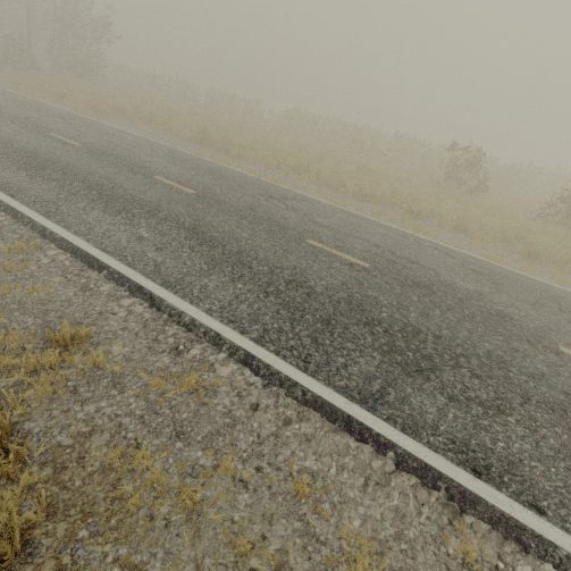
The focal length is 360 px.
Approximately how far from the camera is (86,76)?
27.9 m

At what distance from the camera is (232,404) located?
4.26 m

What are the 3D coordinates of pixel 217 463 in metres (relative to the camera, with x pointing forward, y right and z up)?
(3.63, -0.66, -1.73)

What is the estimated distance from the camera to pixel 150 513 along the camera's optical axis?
315 cm

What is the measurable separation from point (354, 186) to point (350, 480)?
11.0 metres

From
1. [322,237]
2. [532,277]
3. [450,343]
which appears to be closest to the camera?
[450,343]

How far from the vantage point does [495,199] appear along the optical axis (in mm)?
15788

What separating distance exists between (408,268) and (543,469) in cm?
447

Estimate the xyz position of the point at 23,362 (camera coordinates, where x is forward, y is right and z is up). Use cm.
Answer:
(398, -286, -83)

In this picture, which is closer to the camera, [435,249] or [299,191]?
[435,249]

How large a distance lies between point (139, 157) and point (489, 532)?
12.2 metres

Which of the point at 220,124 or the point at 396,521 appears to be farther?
the point at 220,124

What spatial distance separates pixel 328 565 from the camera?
10.1 feet

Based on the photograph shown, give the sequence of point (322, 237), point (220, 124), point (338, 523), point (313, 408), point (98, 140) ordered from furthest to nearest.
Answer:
point (220, 124) → point (98, 140) → point (322, 237) → point (313, 408) → point (338, 523)

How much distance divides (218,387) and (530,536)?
3390mm

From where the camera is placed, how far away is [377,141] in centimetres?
2245

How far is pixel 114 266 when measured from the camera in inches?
235

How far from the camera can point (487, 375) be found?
5.24 meters

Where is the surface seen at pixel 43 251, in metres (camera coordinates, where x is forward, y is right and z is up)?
(6.19, -4.16, 0.60)

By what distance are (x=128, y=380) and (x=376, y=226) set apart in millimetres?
7862

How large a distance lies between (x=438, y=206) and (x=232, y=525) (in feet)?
43.4

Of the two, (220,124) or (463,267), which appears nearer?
(463,267)
